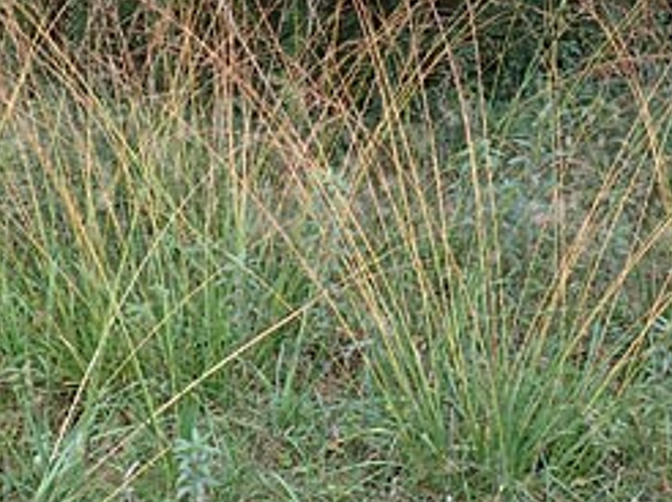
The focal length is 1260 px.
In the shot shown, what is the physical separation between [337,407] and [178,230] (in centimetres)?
62

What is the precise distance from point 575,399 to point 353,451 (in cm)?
45

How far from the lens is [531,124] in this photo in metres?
4.08

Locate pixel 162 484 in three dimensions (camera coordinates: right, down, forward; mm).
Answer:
(-330, 440, 2422)

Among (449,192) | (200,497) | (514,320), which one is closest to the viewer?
(200,497)

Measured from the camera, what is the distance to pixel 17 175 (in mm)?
3229

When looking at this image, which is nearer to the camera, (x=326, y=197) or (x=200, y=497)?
(x=200, y=497)

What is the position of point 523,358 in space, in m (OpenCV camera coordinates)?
(0.38, 0.21, 2.60)

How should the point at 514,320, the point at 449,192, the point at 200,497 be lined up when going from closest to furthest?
the point at 200,497 < the point at 514,320 < the point at 449,192

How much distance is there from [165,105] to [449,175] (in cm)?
91

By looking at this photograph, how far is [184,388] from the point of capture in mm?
2624

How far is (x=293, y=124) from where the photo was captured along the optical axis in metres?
3.31

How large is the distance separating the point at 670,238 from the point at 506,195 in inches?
17.4

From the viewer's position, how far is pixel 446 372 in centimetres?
258

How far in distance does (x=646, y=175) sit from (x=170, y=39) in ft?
4.47

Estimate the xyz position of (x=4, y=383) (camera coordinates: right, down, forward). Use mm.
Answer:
(-723, 287, 2743)

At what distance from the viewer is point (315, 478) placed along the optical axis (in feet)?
8.10

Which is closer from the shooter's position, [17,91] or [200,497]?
[200,497]

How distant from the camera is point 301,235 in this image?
9.90 ft

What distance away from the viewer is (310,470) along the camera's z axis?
2.49 meters

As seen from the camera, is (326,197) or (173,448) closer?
(173,448)

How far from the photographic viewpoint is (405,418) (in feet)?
8.31

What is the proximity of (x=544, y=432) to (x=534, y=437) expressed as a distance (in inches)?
0.9
